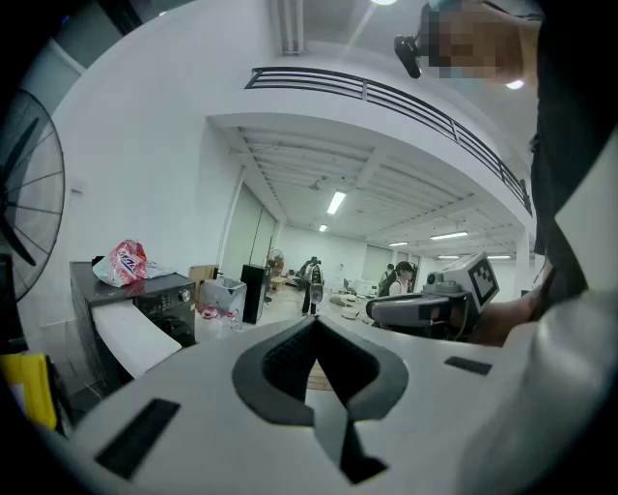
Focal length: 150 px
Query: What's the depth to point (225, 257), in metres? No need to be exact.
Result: 2.48
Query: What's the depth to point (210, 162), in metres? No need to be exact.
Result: 1.42
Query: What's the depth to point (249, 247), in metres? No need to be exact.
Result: 3.60
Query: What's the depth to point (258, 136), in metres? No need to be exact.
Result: 1.73
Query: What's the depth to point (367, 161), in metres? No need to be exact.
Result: 1.77
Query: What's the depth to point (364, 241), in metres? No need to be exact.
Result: 5.82
